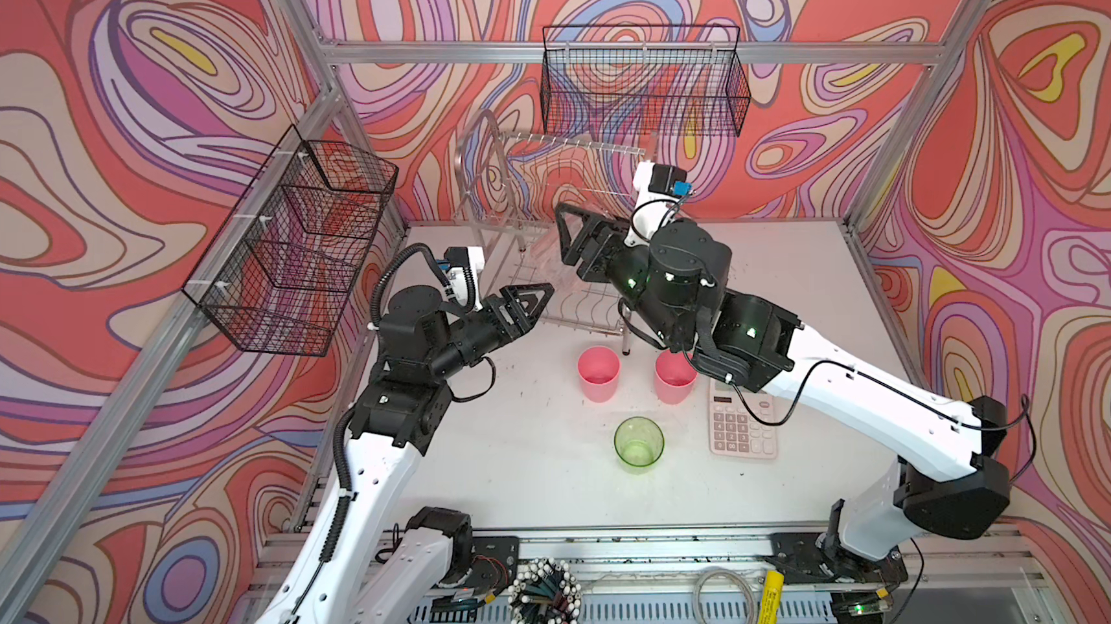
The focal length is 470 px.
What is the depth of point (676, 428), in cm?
89.7
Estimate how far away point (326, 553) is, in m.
0.41
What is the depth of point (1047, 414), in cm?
72.5
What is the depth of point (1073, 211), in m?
0.69
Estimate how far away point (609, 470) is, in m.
0.84
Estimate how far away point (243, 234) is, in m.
0.69
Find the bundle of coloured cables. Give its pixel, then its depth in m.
(545, 588), 0.602 m
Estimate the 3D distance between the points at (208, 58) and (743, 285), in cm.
106.4
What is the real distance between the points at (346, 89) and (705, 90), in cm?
75.7
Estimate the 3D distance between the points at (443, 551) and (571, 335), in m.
0.44
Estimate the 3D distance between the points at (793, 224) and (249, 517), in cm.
128.4
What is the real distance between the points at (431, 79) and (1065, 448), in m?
1.26
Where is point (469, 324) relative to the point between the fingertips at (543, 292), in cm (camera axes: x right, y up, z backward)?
-8.0, -3.5, 9.2
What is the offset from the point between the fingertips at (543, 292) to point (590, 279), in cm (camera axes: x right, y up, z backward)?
7.5, 2.4, 17.8
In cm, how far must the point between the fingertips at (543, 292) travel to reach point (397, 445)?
28.3
